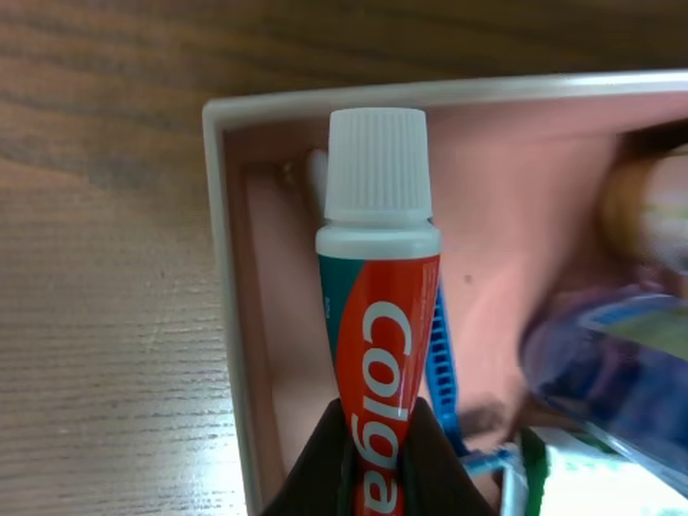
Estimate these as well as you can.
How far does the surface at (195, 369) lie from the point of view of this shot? 16.9 centimetres.
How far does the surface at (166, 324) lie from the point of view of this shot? 16.6 centimetres.
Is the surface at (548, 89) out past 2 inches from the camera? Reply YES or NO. YES.
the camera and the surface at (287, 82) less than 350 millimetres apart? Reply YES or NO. YES.
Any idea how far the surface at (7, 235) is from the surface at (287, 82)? 10.5 centimetres.
